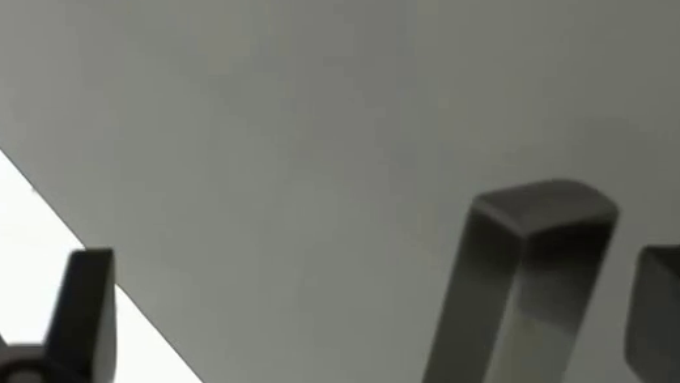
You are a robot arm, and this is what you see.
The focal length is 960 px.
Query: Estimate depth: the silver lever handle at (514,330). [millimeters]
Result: Around 156 millimeters.
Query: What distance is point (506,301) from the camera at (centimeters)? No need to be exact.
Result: Point (506,301) sits about 15 centimeters away.
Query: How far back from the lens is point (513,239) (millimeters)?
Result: About 150 millimeters from the camera.
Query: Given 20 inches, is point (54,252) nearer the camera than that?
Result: no
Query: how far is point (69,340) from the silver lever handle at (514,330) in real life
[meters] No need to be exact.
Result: roughly 0.07 meters
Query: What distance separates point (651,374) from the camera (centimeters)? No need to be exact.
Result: Roughly 16 centimeters from the viewpoint.
